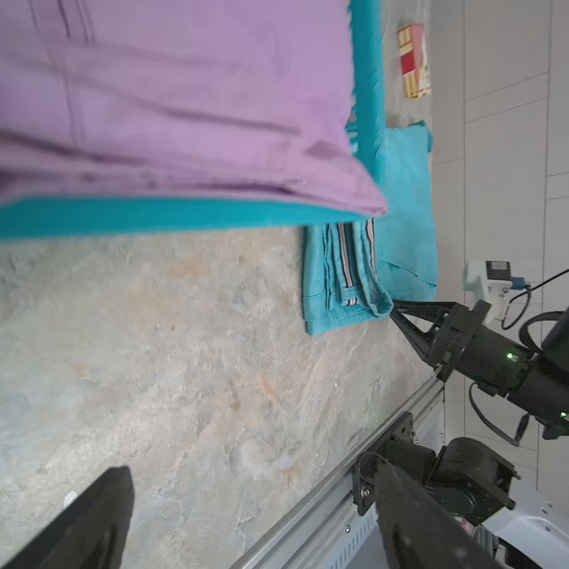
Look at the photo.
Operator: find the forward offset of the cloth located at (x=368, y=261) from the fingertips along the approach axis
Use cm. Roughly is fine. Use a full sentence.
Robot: In the pointing direction, the distance still to close between the jaws and the cloth located at (x=368, y=261) is 30 cm.
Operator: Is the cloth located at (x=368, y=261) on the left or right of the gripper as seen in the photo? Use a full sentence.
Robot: To grasp the cloth located at (x=368, y=261), the jaws have to slide right.
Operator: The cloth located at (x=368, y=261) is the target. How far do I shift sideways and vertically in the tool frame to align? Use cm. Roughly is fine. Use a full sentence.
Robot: To line the gripper up with the cloth located at (x=368, y=261) in its own frame, it should move 13 cm to the right and 6 cm down.
